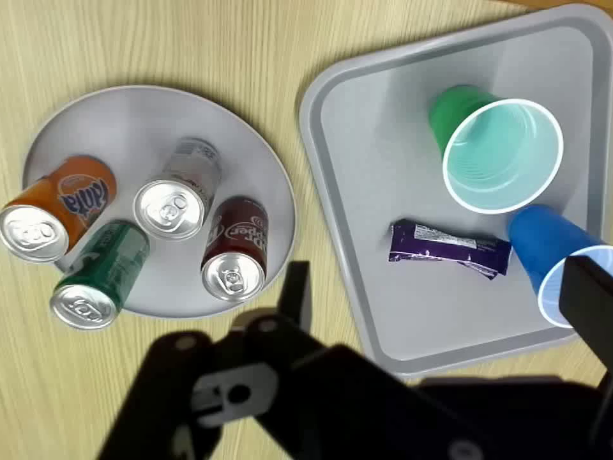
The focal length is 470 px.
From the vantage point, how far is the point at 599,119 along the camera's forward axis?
43.7 cm

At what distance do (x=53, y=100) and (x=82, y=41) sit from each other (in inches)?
2.44

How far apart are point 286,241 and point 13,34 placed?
0.984 ft

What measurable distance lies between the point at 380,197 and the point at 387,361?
237 mm

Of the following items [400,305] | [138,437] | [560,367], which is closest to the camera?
[138,437]

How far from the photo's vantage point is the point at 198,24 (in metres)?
0.41

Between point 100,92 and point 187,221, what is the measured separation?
0.482 ft

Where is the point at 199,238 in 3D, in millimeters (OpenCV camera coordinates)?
(-113, 9, 512)

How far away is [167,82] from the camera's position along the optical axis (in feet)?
1.42

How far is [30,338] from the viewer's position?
584 mm

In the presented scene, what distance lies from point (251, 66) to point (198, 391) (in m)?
0.37

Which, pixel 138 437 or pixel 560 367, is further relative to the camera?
pixel 560 367

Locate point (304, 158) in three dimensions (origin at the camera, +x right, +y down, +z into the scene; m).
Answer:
(-0.002, -0.072, 0.471)

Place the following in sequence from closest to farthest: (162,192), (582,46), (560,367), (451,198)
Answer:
1. (162,192)
2. (582,46)
3. (451,198)
4. (560,367)

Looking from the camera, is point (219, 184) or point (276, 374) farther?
point (219, 184)

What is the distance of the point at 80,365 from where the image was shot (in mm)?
607

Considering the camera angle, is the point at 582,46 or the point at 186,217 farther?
the point at 582,46

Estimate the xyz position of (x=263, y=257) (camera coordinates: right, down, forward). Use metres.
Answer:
(-0.037, 0.025, 0.419)

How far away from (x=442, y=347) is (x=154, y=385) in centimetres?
56.1

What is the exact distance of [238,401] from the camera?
0.354ft

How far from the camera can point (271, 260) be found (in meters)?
0.52

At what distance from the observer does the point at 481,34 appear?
395 mm

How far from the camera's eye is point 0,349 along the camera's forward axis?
1.938ft
